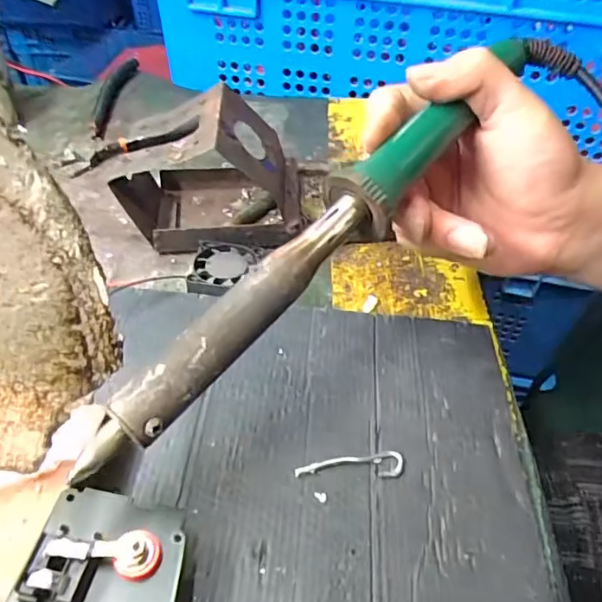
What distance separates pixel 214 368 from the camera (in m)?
0.182

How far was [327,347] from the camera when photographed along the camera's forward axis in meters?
0.284

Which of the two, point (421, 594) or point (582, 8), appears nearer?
point (421, 594)

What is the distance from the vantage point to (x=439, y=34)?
0.518 metres

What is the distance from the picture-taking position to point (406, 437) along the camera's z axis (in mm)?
245

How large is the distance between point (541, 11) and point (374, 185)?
0.396m

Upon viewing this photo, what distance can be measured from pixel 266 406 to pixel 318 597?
0.085 metres

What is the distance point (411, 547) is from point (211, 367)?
0.363 feet

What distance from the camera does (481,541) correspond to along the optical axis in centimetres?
21.4

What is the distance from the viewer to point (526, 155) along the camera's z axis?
0.758 feet

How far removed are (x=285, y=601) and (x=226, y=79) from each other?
1.802ft

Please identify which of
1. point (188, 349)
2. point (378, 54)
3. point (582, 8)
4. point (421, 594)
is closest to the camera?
point (188, 349)

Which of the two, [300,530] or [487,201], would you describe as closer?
[300,530]

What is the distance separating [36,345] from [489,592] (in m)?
0.192

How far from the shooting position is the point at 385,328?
0.969 ft

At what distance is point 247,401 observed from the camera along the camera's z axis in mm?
255

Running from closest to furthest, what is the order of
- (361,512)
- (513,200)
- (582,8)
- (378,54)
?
(361,512)
(513,200)
(582,8)
(378,54)

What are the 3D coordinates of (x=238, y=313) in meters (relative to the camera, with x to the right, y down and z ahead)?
(-0.022, 0.004, 0.187)

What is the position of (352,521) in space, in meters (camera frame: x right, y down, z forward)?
(0.021, 0.091, 0.219)

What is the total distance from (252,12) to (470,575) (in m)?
0.530

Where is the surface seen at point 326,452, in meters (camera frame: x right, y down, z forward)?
(0.011, 0.068, 0.238)

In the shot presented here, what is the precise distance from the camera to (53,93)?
0.489 meters
